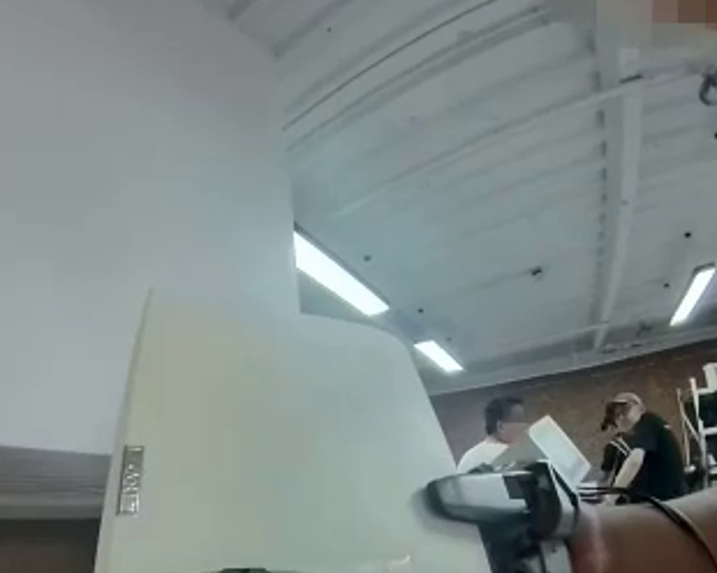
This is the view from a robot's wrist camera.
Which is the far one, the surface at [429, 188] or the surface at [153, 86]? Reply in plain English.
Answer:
Out of the surface at [429, 188] and the surface at [153, 86], the one further from the camera is the surface at [429, 188].
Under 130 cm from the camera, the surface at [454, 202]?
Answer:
No
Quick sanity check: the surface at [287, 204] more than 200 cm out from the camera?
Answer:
No
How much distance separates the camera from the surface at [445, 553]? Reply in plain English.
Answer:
In camera coordinates, the surface at [445, 553] has a depth of 19.0 cm.
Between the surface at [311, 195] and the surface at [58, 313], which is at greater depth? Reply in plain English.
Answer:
In this photo, of the surface at [311, 195] and the surface at [58, 313], the more distant one is the surface at [311, 195].
